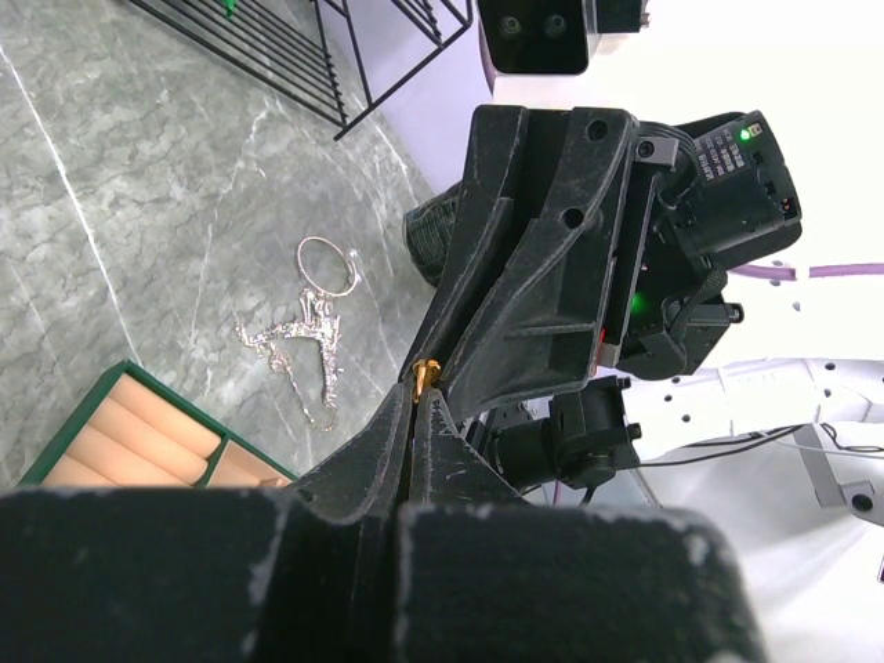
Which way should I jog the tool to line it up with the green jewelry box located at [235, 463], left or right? Left
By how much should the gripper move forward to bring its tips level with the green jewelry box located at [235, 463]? 5.8 centimeters
